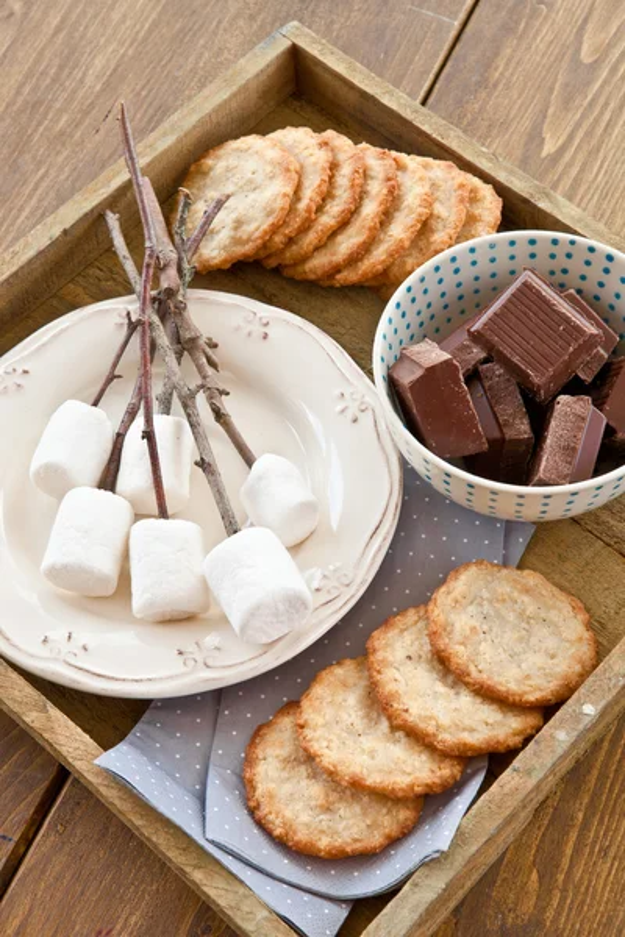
Input: The marshmallow at pixel (x=258, y=586) is how far from the camera? Roughly is fine.
Output: about 628mm
Input: The oat cookie at pixel (x=316, y=798) is how far from the camera? Roughly is fine.
Output: about 626mm
Input: The stack of cookies at pixel (x=416, y=711) is how far from the camera? Roughly is fine.
Output: about 626mm
Input: The chocolate chunk at pixel (x=536, y=334) is how far from the camera? Roughly is fine.
Output: about 649mm
Input: The twig skewer at pixel (x=146, y=311) is how far from the camera? Roughly is fine.
Output: about 668mm
Input: Give me the width of the marshmallow at pixel (x=258, y=586), please. Roughly is fine.
Output: about 30mm
